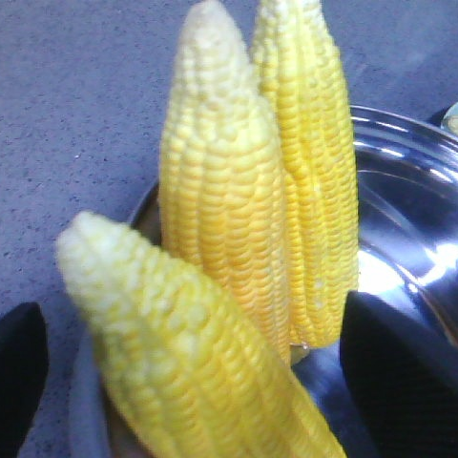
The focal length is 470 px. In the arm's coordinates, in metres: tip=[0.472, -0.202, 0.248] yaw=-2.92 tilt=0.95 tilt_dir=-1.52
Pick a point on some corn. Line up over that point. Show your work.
Corn: at (196, 379)
Where the gripper would land: (194, 326)
Gap right in the picture ≈ -0.001 m
Gap up in the picture ≈ -0.014 m
Picture right, in the arm's axes = (cos(yaw), sin(yaw)) = (cos(-2.92), sin(-2.92)) = (-0.976, -0.220)
Picture up, in the arm's axes = (-sin(yaw), cos(yaw)) = (0.220, -0.976)
Move = gap right * picture right + gap up * picture up = -0.001 * (-0.976, -0.220) + (-0.014) * (0.220, -0.976) = (-0.002, 0.014) m
Target = tip + move = (0.472, -0.202) + (-0.002, 0.014) = (0.470, -0.188) m
Distance to move = sqrt((-0.002)^2 + 0.014^2) = 0.014 m
Already lined up (within 0.02 m)? 0.014 < 0.02, so yes
